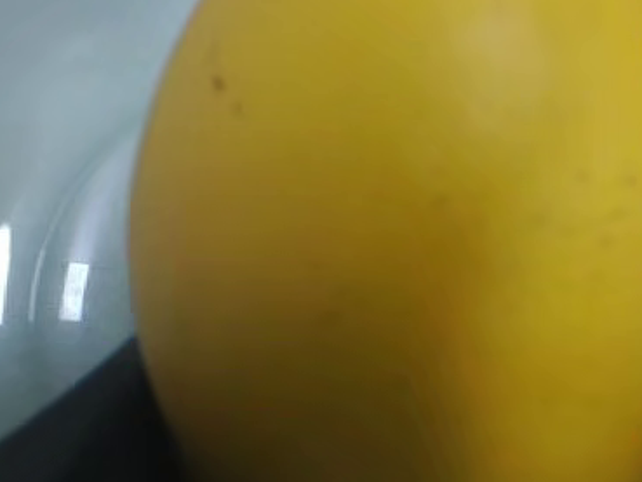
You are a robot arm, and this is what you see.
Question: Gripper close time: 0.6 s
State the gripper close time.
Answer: 0.6 s

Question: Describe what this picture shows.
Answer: A blurry close-up of a smooth, rounded yellow object that looks like a fruit, in front of a shiny pale surface with a dark area at the lower left.

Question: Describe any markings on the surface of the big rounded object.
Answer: It has a few small dark specks on its surface.

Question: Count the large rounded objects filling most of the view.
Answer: There is one large rounded object.

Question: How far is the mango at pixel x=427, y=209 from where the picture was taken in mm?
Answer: 71

